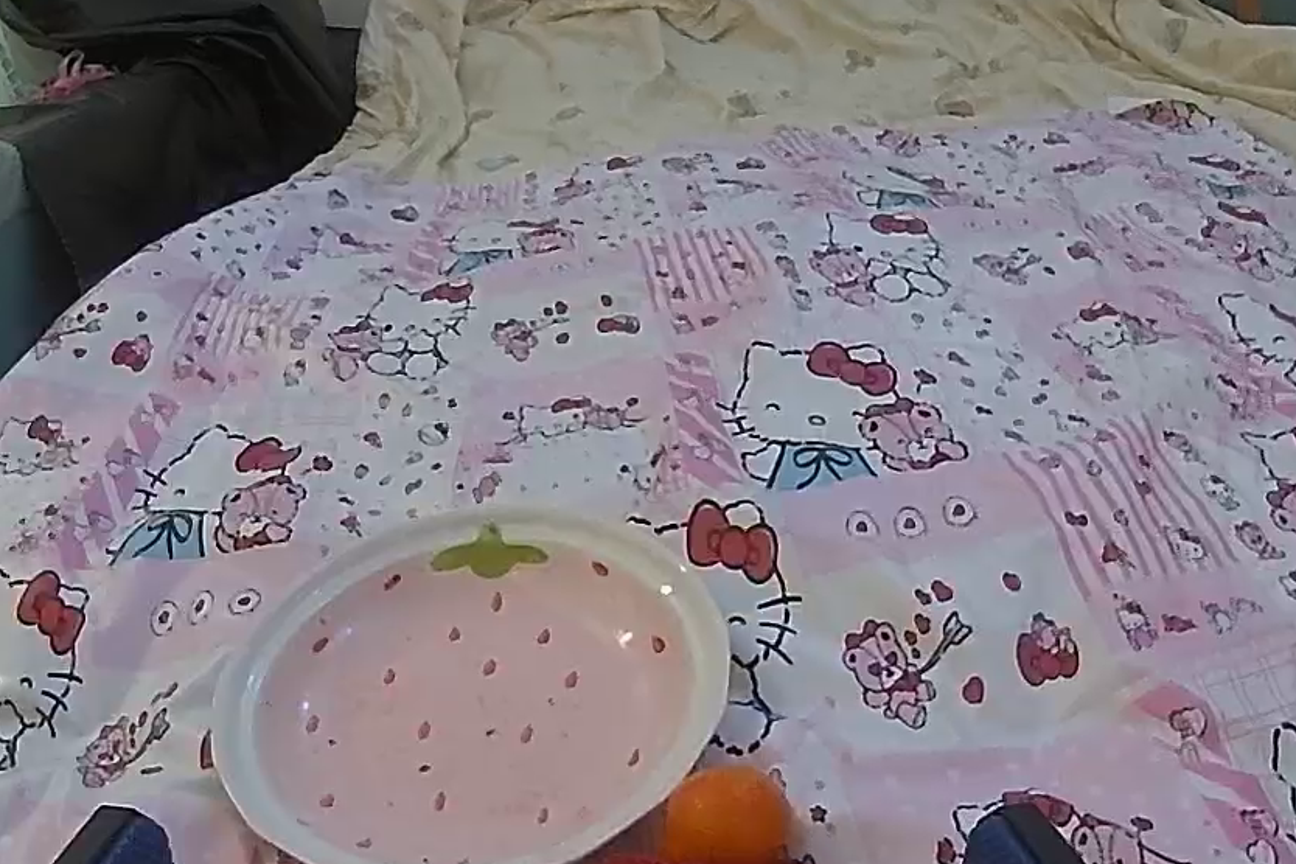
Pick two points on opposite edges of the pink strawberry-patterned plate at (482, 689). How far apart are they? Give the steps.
Real span ~ 19.8 cm
Edge pixels: (214, 759), (726, 639)
Apparent span = sqrt((726 - 214)**2 + (759 - 639)**2) = 526 px
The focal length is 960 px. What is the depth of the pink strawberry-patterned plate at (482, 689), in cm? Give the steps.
Distance from the camera = focal length * real span / apparent span = 960 * 19.8 / 526 = 36.1 cm
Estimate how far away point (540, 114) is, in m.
1.185
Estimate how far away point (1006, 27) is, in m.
1.121
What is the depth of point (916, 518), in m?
0.396
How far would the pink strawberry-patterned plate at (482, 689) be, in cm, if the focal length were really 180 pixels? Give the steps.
Distance from the camera = focal length * real span / apparent span = 180 * 19.8 / 526 = 6.8 cm
